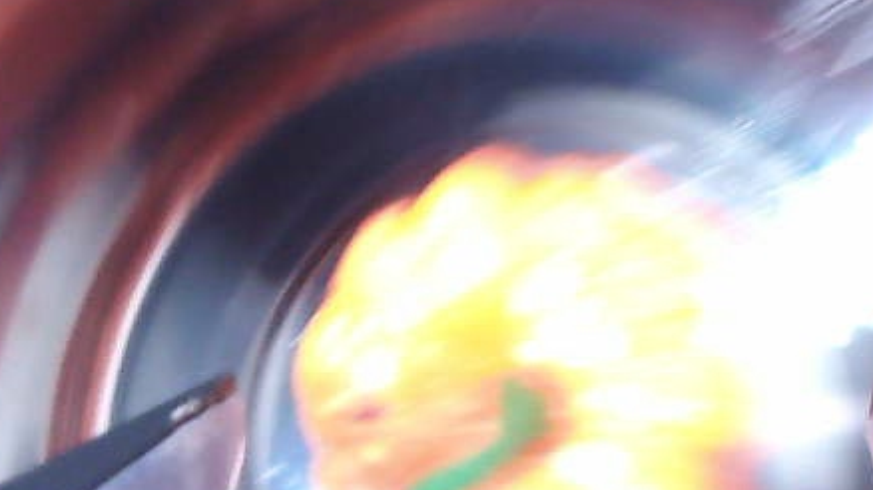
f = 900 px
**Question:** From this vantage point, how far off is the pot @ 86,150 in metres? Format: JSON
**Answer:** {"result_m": 0.176}

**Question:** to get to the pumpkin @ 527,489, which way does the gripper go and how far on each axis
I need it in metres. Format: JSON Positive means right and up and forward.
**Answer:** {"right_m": -0.005, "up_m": -0.012, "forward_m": -0.005}

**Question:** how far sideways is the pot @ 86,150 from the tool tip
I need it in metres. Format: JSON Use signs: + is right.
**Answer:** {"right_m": -0.092}

